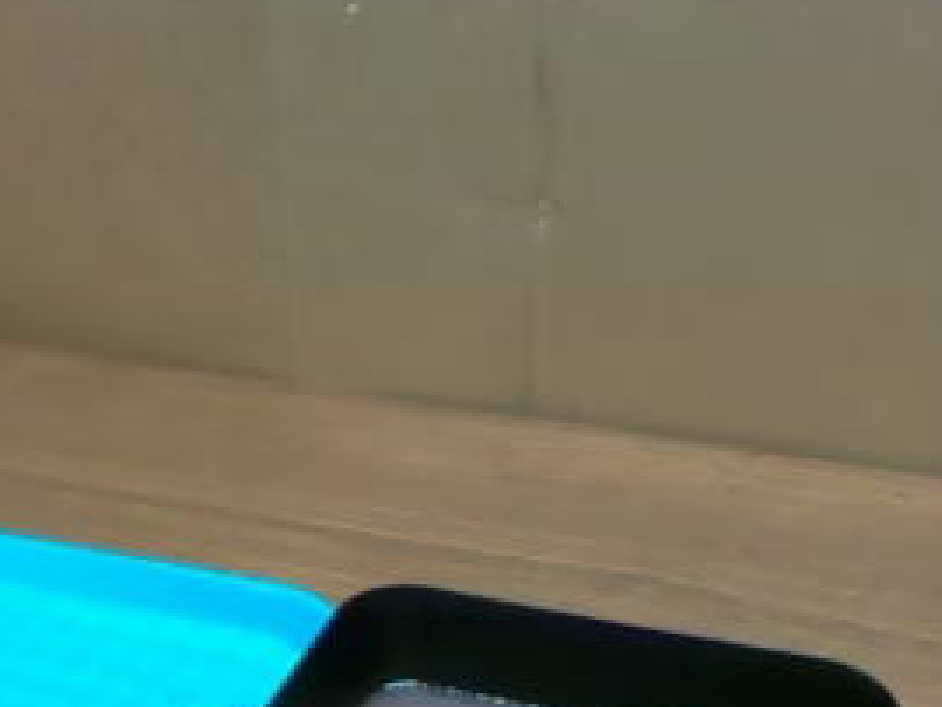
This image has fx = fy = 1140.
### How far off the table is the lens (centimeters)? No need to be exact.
25

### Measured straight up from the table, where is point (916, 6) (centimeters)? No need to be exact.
23

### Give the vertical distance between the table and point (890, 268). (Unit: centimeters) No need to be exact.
11

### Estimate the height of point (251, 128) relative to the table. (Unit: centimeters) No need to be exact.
15

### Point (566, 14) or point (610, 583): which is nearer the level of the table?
point (610, 583)

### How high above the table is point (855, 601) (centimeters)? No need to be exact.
0

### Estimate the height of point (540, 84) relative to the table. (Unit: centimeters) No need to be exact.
19

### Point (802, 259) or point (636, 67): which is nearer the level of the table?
point (802, 259)

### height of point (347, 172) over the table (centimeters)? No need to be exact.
13

